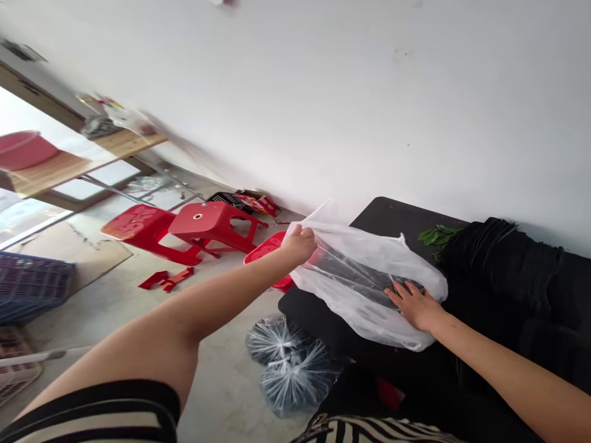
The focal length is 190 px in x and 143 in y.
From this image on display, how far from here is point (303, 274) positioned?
44.0cm

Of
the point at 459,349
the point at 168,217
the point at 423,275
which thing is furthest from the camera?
the point at 168,217

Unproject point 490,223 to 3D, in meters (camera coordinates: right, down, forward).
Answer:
(0.528, 0.007, 0.417)

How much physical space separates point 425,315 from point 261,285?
1.068 feet

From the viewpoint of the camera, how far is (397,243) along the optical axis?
0.407 m

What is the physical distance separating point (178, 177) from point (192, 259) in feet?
4.475

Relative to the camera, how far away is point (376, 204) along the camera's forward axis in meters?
0.671

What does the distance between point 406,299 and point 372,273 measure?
124 mm

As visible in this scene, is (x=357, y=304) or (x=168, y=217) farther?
(x=168, y=217)

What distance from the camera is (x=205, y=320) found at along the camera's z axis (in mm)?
265

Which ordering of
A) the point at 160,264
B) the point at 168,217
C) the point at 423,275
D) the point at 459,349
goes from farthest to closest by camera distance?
1. the point at 160,264
2. the point at 168,217
3. the point at 423,275
4. the point at 459,349

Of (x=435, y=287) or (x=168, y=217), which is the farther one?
(x=168, y=217)

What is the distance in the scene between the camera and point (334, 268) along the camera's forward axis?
540 mm

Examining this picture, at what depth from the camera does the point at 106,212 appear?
108.70 inches

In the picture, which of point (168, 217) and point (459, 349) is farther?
point (168, 217)

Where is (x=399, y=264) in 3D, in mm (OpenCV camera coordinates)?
(232, 132, 397)

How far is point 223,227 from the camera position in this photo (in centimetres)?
133.6

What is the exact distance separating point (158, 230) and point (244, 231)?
1.648ft

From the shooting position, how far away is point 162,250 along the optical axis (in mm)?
1853

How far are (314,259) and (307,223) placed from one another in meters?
0.147

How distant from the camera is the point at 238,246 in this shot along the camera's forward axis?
1.319 metres

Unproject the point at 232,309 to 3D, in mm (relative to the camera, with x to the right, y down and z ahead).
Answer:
(-81, 160, 297)

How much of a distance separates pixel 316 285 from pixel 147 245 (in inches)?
64.94
